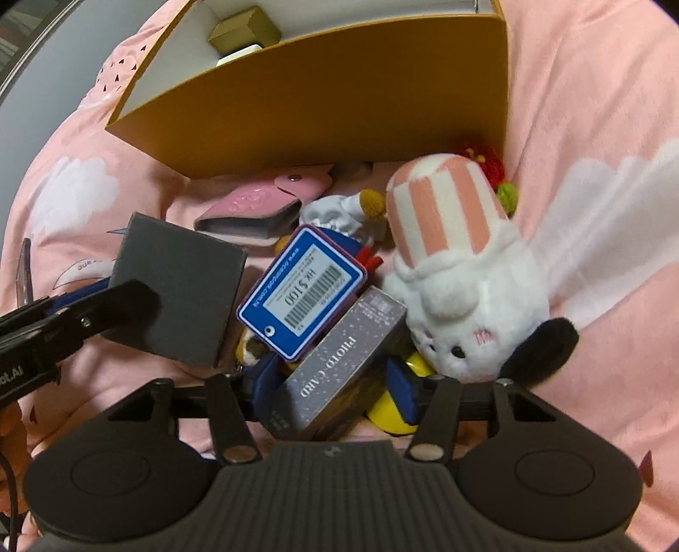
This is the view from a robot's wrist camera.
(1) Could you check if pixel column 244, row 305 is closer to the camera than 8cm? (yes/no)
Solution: no
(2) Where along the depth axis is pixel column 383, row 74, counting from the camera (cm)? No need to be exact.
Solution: about 13cm
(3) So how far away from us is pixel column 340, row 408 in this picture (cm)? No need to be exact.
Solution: about 13cm
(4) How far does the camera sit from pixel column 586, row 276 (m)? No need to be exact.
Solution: about 0.12m
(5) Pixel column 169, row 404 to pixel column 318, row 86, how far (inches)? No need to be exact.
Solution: about 6in
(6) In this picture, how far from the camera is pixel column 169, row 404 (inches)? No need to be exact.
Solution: about 3in
